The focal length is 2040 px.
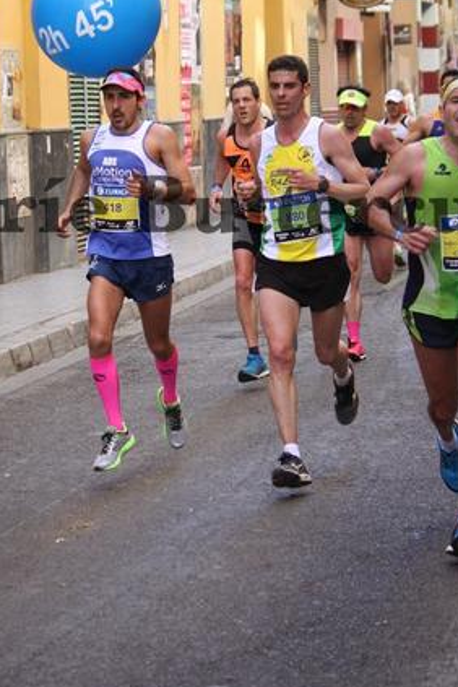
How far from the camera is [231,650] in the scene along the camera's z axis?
6.28 meters

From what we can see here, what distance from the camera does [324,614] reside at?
672 cm

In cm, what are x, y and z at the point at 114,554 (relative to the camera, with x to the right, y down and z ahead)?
(-43, 80, 776)

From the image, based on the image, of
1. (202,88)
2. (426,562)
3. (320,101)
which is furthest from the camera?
(320,101)

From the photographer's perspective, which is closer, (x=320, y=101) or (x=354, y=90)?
(x=354, y=90)

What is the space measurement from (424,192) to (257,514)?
162 centimetres

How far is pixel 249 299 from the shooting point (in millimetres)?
12461

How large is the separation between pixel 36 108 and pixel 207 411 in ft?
29.8

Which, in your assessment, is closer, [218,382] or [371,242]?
[371,242]

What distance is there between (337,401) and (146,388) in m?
2.69

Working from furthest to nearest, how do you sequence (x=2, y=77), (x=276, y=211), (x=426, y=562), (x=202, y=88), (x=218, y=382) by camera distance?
(x=202, y=88)
(x=2, y=77)
(x=218, y=382)
(x=276, y=211)
(x=426, y=562)

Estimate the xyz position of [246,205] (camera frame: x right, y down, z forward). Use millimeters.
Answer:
(99, -802, 11867)

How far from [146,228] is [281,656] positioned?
12.8ft

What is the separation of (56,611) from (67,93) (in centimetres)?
1457

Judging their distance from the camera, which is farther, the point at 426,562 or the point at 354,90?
the point at 354,90

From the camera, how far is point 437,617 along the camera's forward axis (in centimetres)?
665

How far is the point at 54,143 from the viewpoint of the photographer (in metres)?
20.5

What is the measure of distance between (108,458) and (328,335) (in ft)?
3.86

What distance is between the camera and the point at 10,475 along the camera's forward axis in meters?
9.65

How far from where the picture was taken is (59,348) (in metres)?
14.7

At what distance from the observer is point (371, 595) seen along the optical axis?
699 centimetres

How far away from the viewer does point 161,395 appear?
33.5 feet

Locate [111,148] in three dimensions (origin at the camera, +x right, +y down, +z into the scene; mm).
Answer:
(-562, -930, 9729)
